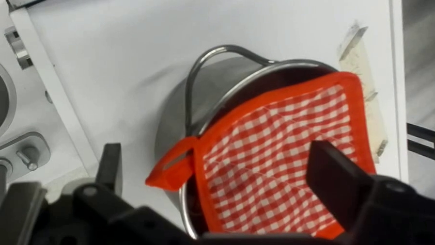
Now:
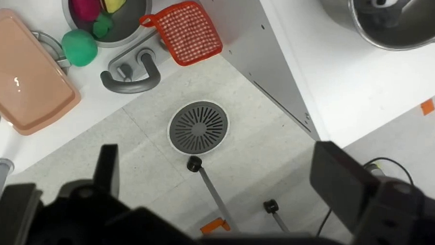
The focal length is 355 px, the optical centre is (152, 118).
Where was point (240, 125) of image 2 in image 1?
hidden
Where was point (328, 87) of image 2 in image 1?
out of view
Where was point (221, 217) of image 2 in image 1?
out of view
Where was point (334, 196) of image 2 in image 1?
on the gripper
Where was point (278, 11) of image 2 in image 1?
hidden
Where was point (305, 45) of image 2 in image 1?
hidden
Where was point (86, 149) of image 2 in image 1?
out of view
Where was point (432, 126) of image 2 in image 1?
hidden
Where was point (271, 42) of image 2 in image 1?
hidden
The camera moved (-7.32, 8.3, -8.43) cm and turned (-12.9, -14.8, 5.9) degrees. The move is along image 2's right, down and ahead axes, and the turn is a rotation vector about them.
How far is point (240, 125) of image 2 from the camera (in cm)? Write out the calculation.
Same point in image 1: hidden, so can't triangulate
Depth: about 136.6 cm
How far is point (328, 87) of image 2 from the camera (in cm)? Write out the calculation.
Same point in image 1: out of view, so can't triangulate
Depth: about 34.5 cm
